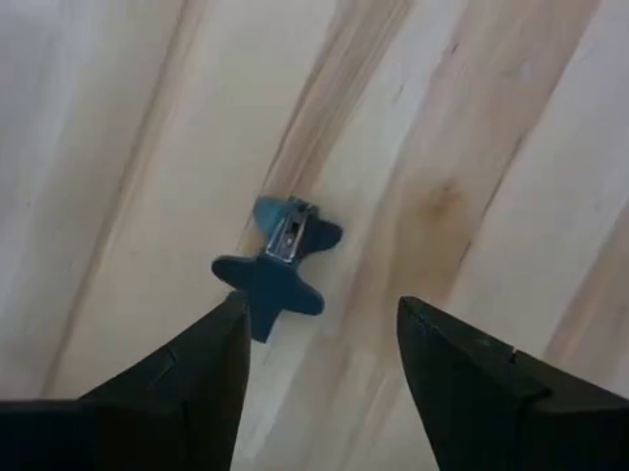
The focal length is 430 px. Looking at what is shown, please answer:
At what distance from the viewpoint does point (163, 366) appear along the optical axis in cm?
6.6

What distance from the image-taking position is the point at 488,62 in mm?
164

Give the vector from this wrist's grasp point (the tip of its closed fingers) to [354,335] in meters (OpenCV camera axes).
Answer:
(0.014, 0.022, 0.071)

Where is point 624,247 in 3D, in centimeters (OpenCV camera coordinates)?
(12.1, 0.5, 17.3)

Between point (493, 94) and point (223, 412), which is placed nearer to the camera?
point (223, 412)

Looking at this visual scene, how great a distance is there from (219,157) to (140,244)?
51 millimetres

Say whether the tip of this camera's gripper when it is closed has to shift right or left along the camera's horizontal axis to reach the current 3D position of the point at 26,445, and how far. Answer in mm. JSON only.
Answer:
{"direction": "left", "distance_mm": 27}

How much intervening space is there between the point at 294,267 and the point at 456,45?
105mm

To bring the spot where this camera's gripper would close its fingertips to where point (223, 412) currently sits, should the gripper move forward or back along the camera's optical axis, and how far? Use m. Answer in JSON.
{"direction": "back", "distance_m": 0.032}

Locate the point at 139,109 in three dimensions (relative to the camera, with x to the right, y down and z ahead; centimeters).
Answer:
(-7.2, -5.2, 16.9)

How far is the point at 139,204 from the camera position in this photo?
0.175 m

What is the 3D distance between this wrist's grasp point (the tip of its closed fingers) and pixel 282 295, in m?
0.065

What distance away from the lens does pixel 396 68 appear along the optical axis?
0.541 feet

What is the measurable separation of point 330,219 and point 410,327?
8.3 cm

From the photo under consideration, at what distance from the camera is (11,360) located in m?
0.187

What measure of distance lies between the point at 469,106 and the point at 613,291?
0.307 feet

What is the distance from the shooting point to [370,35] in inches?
6.43

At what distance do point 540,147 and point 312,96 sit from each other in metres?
0.090

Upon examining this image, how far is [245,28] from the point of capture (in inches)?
6.45

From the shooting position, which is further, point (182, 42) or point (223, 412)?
point (182, 42)

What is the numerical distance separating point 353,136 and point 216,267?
7.7 centimetres

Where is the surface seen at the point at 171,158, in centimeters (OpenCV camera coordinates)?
(-6.0, -3.2, 17.2)

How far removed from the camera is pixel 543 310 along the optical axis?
6.98 inches

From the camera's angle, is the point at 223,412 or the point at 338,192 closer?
the point at 223,412

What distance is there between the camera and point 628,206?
170 millimetres
